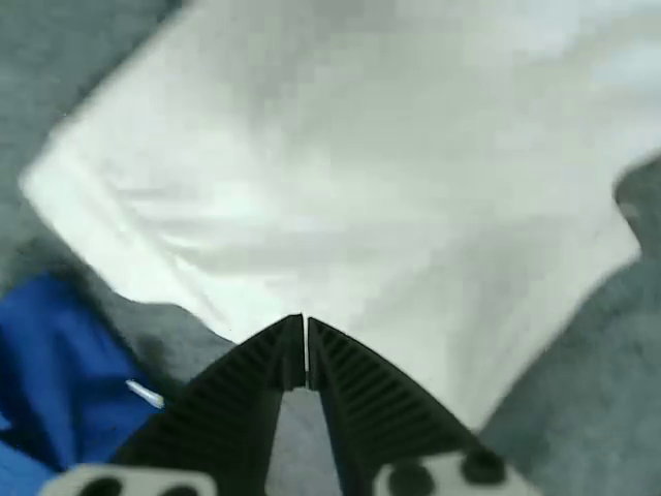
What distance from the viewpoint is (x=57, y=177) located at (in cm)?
18.5

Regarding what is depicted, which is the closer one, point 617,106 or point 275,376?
point 275,376

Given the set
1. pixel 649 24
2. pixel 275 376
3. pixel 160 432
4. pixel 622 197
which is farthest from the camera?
pixel 622 197

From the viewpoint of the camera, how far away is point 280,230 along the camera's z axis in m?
0.192

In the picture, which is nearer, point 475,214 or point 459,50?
point 459,50

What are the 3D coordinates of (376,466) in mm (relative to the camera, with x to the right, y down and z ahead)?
(8, 36, 78)

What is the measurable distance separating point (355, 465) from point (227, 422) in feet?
0.084

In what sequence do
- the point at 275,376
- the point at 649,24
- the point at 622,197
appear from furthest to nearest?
1. the point at 622,197
2. the point at 649,24
3. the point at 275,376

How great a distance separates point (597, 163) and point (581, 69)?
3.6 cm

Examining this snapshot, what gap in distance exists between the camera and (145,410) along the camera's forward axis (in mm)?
203

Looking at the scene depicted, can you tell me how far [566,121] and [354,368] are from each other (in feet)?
0.435

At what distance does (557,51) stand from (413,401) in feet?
0.465

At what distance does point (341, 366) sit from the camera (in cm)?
10.9

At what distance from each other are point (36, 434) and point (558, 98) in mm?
234

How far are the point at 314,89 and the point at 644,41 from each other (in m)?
0.120

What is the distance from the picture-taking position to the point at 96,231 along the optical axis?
193 mm

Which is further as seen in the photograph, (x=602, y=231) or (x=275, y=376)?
(x=602, y=231)

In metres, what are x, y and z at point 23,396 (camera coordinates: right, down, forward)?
(-0.115, 0.055, 0.175)

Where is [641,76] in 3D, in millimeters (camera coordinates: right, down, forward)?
(115, -63, 171)

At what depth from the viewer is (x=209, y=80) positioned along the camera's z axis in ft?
0.564

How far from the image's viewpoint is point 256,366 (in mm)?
107

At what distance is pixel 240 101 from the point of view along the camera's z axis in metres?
0.174

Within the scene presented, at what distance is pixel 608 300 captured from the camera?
0.204 metres
